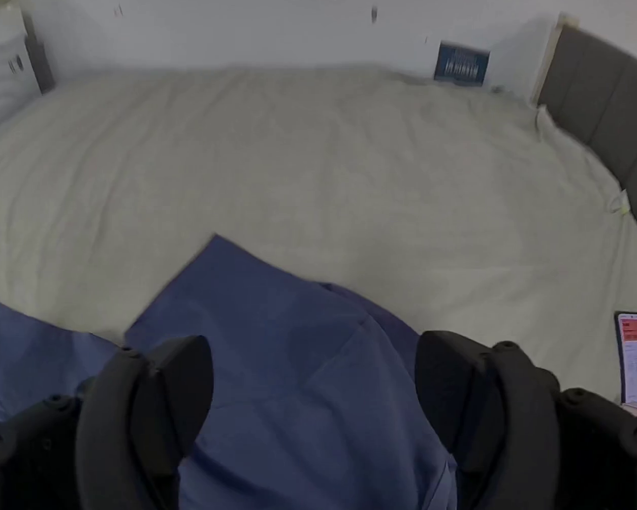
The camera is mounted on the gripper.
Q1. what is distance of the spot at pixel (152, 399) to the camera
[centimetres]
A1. 6.9 centimetres

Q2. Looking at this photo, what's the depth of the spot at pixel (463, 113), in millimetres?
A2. 544 millimetres

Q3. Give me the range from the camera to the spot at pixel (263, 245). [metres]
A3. 0.337 metres

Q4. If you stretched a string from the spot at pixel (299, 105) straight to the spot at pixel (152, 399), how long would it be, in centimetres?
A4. 59.1 centimetres

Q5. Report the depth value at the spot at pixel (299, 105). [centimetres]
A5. 54.3 centimetres

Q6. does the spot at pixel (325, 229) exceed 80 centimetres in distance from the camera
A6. No

